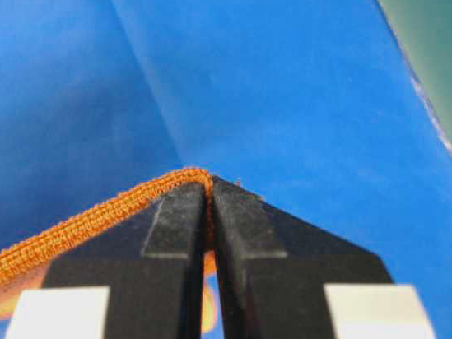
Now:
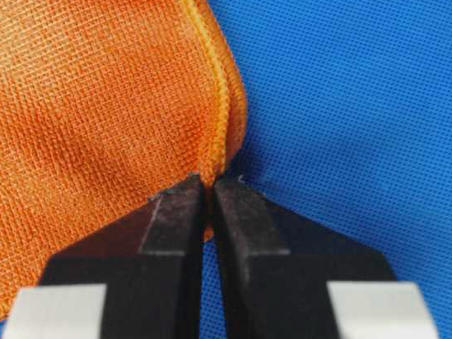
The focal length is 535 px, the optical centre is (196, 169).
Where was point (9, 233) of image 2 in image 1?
hidden
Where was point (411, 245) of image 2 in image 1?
hidden
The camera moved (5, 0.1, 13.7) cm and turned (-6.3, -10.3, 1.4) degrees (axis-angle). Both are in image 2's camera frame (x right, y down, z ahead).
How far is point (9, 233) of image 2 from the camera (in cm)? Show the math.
Same point in image 1: hidden, so can't triangulate
Depth ≈ 17.8 cm
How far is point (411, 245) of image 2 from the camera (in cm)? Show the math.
Same point in image 1: hidden, so can't triangulate
Depth ≈ 17.4 cm
